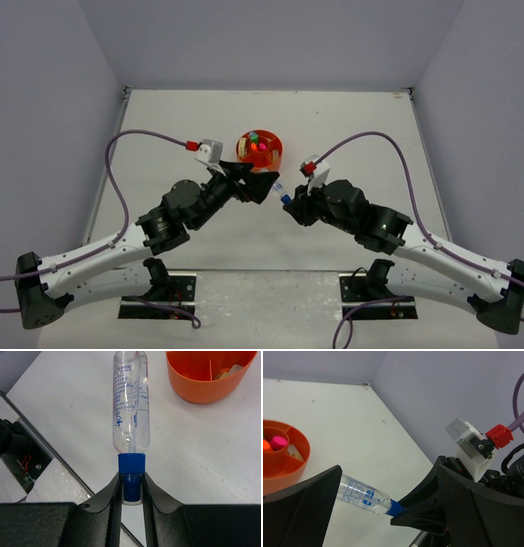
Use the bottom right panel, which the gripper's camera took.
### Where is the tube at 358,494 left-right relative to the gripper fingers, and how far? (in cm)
3.8 cm to the left

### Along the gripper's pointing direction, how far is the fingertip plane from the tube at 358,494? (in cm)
1.2 cm

